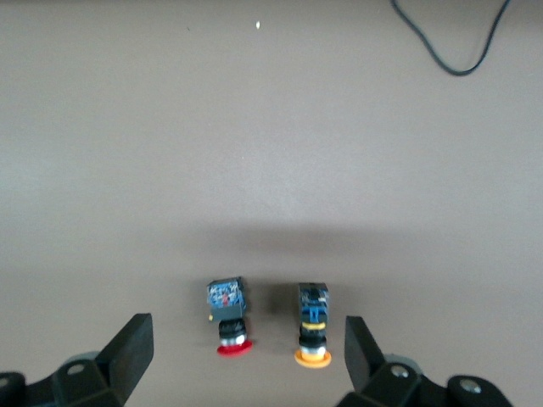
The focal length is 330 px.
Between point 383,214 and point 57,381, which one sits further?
point 383,214

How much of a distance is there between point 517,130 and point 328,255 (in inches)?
9.64

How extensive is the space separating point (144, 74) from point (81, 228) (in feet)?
0.63

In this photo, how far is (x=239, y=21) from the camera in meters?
0.37

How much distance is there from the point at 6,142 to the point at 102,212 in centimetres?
14.3

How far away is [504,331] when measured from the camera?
1.164ft

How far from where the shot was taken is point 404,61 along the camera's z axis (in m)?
0.36

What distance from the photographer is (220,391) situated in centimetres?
37.4

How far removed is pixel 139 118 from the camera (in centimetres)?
37.4

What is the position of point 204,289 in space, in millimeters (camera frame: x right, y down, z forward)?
(-78, 96, 373)

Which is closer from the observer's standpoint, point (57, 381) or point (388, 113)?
point (57, 381)

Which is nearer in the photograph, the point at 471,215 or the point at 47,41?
the point at 471,215

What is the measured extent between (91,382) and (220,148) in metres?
0.29

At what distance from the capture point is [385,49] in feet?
1.18

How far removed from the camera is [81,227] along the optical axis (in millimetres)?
379

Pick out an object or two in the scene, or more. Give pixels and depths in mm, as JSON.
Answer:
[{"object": "red button", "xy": [229, 315], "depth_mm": 344}]

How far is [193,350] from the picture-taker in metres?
0.38

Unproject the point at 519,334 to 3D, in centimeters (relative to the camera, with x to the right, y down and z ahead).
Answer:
(26.8, 14.1, 35.4)
